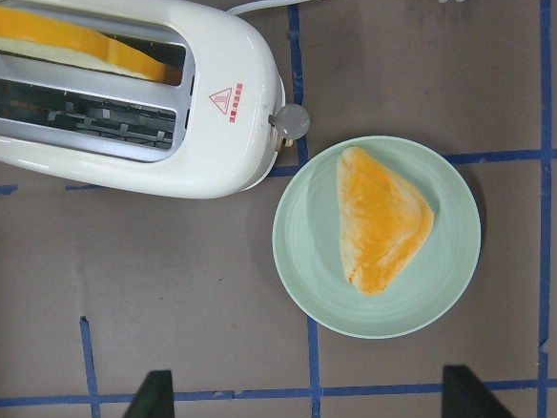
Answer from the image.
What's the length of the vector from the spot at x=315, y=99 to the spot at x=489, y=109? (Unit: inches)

6.7 inches

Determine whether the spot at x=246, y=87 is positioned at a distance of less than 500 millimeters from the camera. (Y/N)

Y

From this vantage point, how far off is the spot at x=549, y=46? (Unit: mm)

421 millimeters

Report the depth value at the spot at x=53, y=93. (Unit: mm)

313 millimeters

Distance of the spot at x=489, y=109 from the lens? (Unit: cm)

43.0 centimeters

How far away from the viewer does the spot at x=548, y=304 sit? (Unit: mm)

450 millimeters

